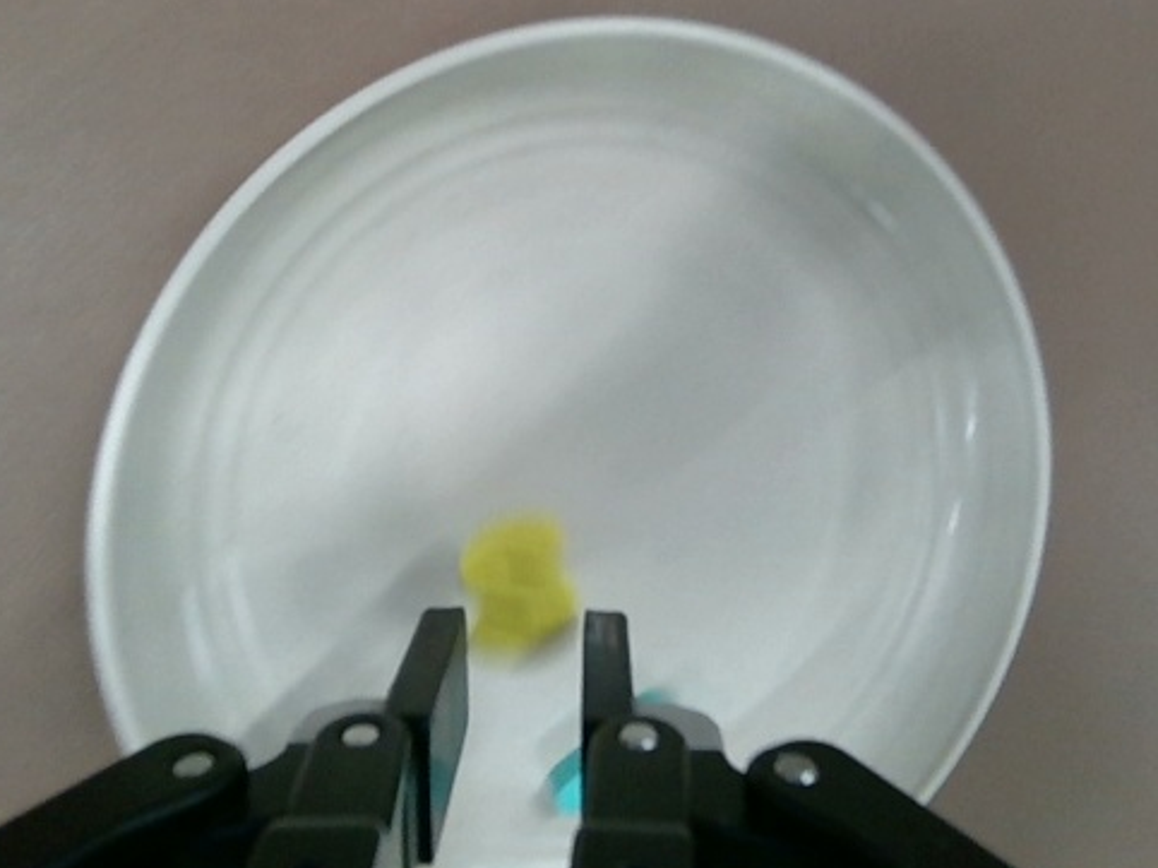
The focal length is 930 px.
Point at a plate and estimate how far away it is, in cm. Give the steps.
Pixel: (777, 306)
Edges: (125, 369), (1049, 425)
Size in pixels = sqrt((1049 - 125)**2 + (425 - 369)**2) = 926 px
Actual size ~ 19.2 cm
Depth = focal length * actual size / size in pixels = 930 * 19.2 / 926 = 19.3 cm
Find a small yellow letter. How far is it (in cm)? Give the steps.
Pixel: (522, 590)
Edges: (507, 516), (530, 657)
Size in pixels = sqrt((530 - 507)**2 + (657 - 516)**2) = 143 px
Actual size ~ 3.2 cm
Depth = focal length * actual size / size in pixels = 930 * 3.2 / 143 = 20.8 cm
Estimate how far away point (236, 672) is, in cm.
17.8
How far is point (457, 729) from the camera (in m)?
0.161
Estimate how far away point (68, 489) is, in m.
0.177
